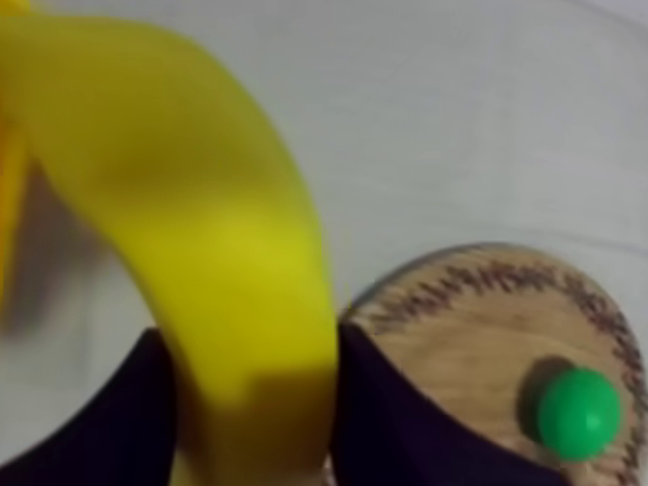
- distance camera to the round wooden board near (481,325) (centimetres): 47.2
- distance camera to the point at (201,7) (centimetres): 44.2
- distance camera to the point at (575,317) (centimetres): 49.3
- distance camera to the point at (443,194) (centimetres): 48.2
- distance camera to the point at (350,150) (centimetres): 46.5
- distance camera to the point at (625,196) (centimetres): 53.4
